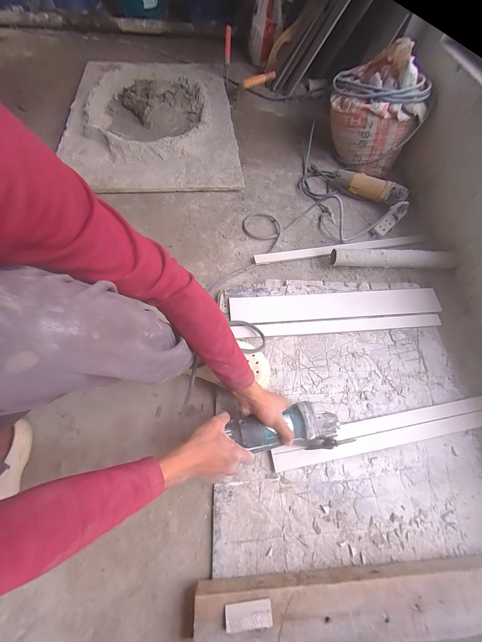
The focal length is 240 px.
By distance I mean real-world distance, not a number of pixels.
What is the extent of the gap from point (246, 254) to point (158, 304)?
1.481 feet

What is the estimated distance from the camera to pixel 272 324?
612mm

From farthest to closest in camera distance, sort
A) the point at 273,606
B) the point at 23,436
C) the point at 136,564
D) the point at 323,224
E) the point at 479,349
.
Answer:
1. the point at 323,224
2. the point at 479,349
3. the point at 23,436
4. the point at 136,564
5. the point at 273,606

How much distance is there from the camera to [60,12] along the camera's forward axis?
113.2 centimetres

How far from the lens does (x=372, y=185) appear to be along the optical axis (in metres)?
0.80

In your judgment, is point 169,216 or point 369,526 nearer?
point 369,526

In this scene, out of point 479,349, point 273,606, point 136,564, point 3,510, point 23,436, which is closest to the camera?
point 3,510

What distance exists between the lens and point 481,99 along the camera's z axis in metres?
0.64

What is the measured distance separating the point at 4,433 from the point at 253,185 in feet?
3.12

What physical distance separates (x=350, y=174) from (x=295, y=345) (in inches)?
25.94

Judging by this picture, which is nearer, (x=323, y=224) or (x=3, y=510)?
(x=3, y=510)

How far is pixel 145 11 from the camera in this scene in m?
1.09

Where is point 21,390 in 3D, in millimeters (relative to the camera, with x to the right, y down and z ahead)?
(-142, 45, 153)

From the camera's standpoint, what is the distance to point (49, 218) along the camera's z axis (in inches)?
7.06

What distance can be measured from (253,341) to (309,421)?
231mm

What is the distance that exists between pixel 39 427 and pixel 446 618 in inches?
31.77

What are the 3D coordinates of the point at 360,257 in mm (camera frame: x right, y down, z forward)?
(336, -178, 661)

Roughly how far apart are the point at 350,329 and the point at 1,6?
6.857 feet

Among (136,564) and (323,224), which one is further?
(323,224)

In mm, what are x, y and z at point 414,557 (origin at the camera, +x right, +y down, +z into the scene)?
(324, 442, 439)

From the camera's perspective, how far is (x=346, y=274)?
0.71 m

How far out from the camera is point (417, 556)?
17.32 inches

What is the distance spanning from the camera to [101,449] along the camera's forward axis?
19.43 inches
